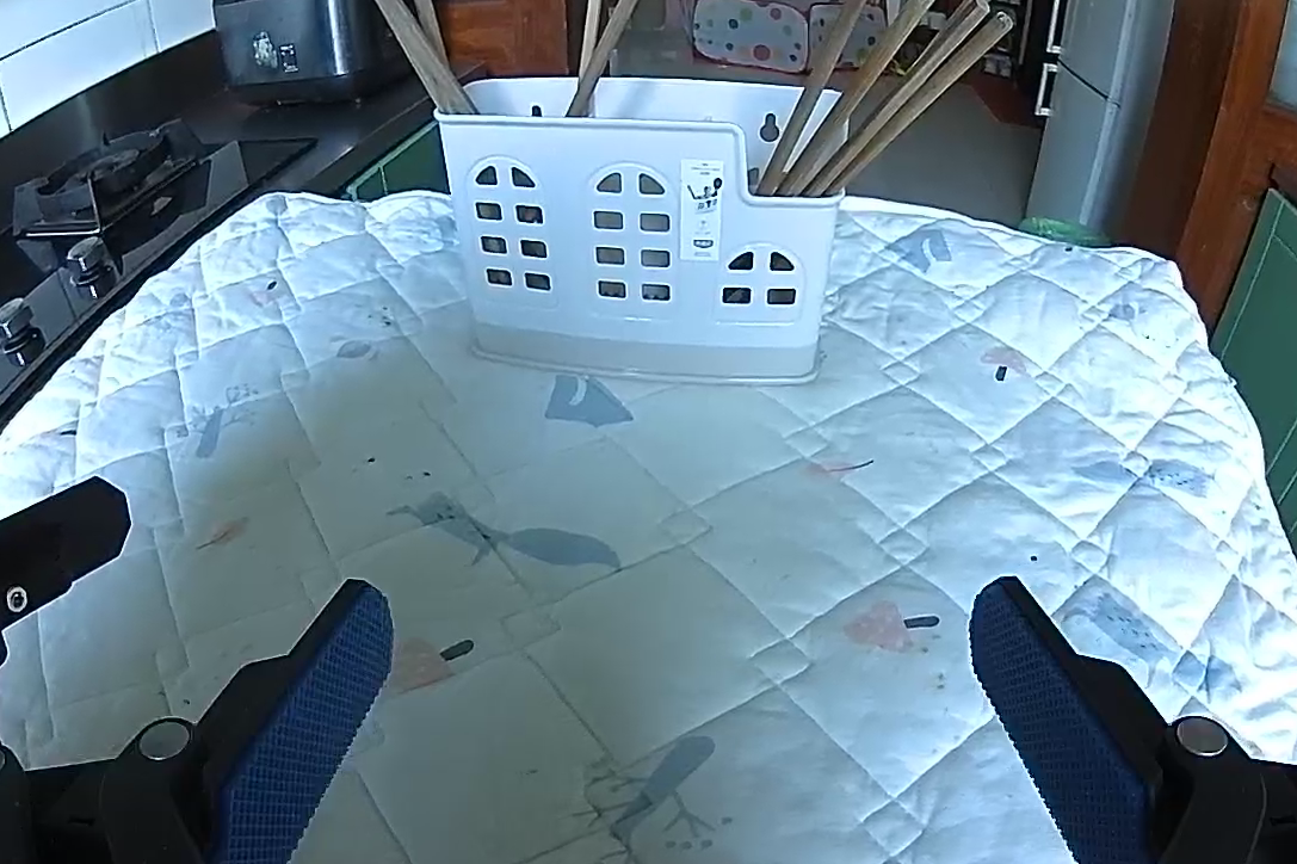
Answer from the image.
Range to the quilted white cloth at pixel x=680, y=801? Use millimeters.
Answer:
approx. 214 millimeters
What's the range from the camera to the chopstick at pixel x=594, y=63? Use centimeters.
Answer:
approx. 33.7 centimeters
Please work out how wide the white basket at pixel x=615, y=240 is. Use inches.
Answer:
approx. 7.3 inches
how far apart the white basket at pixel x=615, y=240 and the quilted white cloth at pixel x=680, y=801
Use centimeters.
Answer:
approx. 24.6 centimeters
